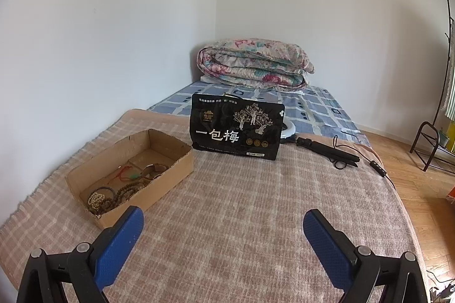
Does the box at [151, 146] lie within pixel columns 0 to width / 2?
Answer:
yes
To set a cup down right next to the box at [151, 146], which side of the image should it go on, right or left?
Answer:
left
